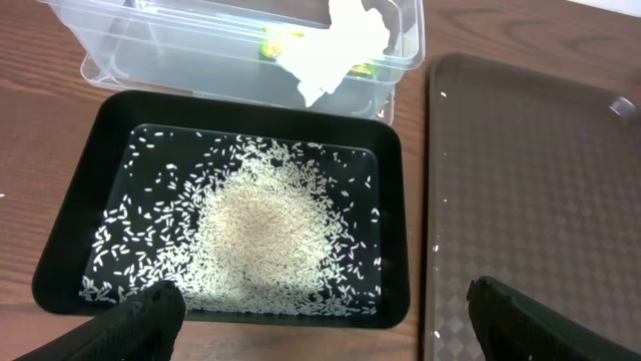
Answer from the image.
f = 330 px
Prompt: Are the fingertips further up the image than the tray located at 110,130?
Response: No

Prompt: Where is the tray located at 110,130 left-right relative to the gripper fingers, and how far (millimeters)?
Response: 188 mm to the left

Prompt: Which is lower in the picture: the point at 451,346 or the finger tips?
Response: The point at 451,346

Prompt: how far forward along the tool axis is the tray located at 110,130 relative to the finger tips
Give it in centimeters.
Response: About 20.6 cm

